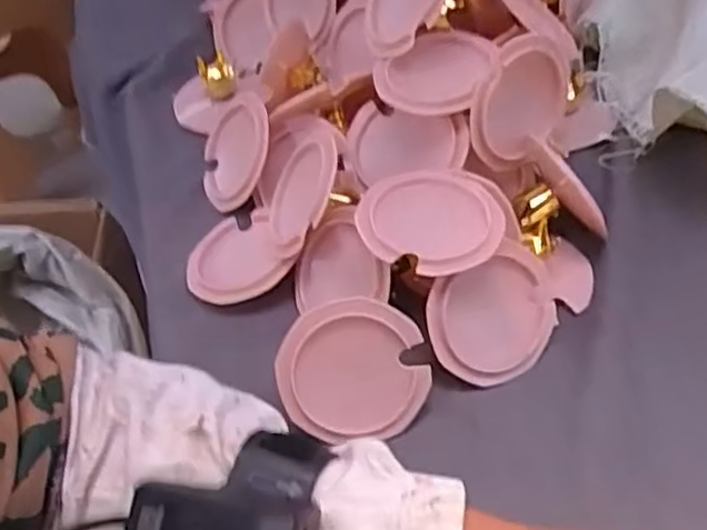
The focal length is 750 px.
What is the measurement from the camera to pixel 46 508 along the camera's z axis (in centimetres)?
29.5

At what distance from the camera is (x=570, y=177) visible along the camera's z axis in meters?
0.441

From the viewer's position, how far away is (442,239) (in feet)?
1.253

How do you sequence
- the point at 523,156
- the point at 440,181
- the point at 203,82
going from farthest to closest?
the point at 203,82
the point at 523,156
the point at 440,181

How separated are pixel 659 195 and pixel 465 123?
0.145 m

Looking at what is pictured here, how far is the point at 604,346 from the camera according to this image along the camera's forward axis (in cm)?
41.8

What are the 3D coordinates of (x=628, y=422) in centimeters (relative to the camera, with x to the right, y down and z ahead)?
(14.2, 8.2, 38.9)

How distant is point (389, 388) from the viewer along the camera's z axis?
377mm

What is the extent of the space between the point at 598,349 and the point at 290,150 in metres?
0.217

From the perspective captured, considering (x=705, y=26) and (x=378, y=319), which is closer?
(x=378, y=319)

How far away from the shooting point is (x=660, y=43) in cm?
55.5

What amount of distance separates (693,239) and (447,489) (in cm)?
26.8

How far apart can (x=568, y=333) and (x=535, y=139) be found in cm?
11.9

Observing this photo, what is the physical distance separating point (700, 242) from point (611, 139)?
96 millimetres

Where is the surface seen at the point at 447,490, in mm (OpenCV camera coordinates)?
(36, 86, 283)

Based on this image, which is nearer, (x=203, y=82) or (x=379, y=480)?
(x=379, y=480)

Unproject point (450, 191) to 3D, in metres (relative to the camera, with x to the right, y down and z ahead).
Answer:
(0.052, -0.039, 0.409)

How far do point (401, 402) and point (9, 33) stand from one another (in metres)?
1.278

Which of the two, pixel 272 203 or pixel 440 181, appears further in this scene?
pixel 272 203

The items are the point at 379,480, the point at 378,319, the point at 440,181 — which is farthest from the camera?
the point at 440,181

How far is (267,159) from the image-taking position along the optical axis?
1.579 ft

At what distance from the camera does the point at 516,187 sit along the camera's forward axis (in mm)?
471

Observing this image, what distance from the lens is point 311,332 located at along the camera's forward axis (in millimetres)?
369
